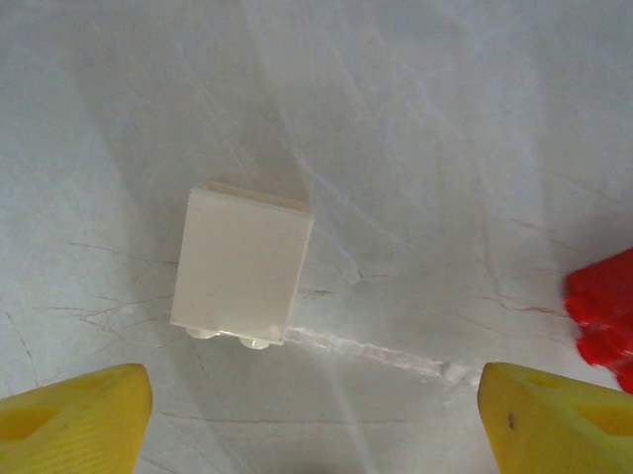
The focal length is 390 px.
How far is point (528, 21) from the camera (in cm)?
10.2
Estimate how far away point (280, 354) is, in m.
0.126
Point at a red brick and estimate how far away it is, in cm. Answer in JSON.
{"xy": [603, 316], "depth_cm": 10.6}
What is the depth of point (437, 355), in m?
0.129
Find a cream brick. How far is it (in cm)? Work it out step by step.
Pixel: (243, 267)
Edge pixels: (180, 254), (299, 281)
Apparent span = sqrt((299 - 180)^2 + (281 - 254)^2) = 122 px
Actual span ≈ 3.1 cm
Depth = focal length * actual span / apparent span = 390 * 3.1 / 122 = 9.9 cm
